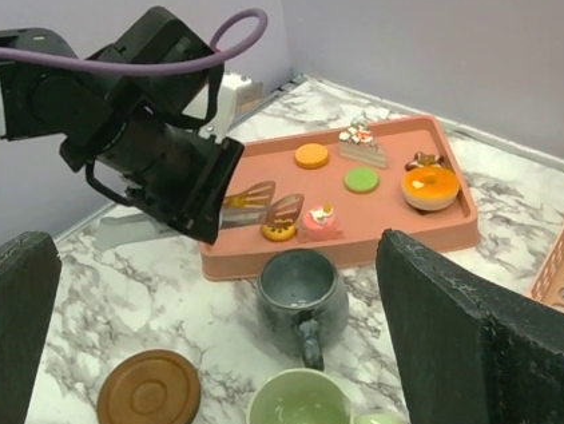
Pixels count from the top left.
In image terms, the vertical direction the pink tray at 378,212 must move to reach the grey-blue mug at 304,300 is down.
Answer: to be horizontally centred in the photo, the pink tray at 378,212 moves left.
